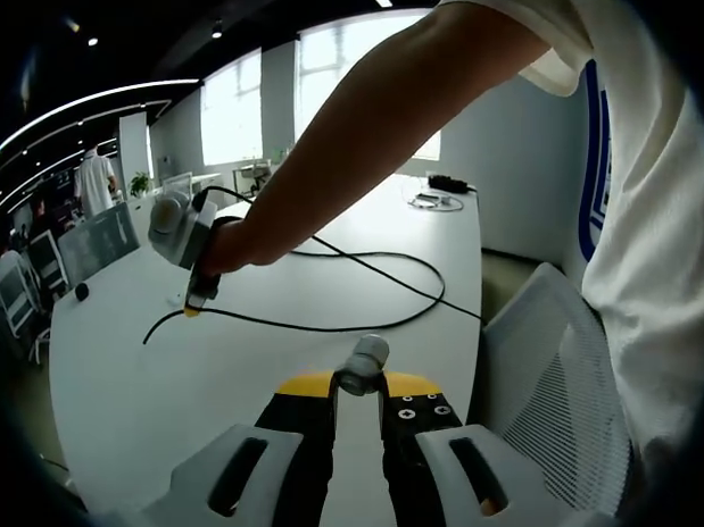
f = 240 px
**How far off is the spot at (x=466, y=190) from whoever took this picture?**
1.42 m

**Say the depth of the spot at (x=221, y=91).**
2.93 m

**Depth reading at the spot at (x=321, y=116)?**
0.15 m

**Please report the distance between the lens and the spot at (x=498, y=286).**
1.78 m

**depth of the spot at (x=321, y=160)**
0.16 m

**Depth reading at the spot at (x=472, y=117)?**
1.75 m

